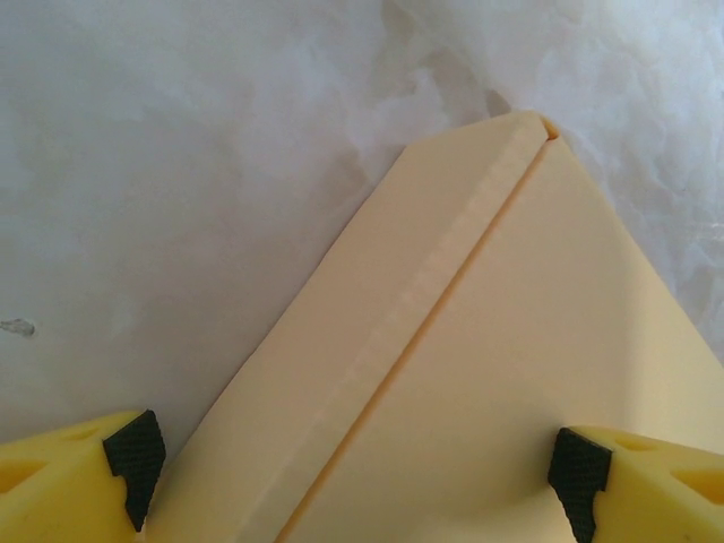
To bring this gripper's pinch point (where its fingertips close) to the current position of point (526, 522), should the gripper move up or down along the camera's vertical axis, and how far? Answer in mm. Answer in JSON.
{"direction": "down", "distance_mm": 17}

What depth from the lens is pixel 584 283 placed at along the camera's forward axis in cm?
9.1

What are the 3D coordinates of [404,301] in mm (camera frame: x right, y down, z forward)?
(8, 4, 73)

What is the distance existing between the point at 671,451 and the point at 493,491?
1.23 inches

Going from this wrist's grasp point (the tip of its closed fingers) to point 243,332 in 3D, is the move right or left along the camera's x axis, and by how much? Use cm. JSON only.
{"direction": "left", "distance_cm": 2.6}

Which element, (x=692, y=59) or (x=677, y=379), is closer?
(x=677, y=379)

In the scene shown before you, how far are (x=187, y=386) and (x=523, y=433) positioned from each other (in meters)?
0.07

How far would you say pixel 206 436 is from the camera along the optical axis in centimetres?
9.1

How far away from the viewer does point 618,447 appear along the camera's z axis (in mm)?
75

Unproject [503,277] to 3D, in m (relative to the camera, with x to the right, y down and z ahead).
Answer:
(0.027, 0.000, 0.081)

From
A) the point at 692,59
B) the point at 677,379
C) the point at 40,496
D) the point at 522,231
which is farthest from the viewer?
the point at 692,59

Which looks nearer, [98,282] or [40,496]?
[40,496]

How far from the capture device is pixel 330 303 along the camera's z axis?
0.290ft

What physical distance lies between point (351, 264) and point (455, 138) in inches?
1.37

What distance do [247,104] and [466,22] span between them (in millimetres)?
61

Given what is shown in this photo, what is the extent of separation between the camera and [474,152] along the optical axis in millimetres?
85

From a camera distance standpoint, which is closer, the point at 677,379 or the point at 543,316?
the point at 543,316

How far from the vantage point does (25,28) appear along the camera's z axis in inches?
2.97

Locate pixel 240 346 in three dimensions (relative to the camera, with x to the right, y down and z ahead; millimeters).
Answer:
(-26, 16, 100)

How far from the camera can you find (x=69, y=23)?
0.08 metres

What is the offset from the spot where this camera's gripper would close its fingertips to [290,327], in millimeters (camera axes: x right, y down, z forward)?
(-14, -23, 1)

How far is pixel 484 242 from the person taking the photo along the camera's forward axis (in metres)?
0.08

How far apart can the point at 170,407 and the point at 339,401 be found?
0.153ft

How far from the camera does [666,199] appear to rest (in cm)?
15.7

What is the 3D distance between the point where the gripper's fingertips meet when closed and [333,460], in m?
0.03

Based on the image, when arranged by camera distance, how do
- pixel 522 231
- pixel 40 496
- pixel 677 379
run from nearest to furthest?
pixel 40 496, pixel 522 231, pixel 677 379

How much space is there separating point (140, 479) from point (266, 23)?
0.313ft
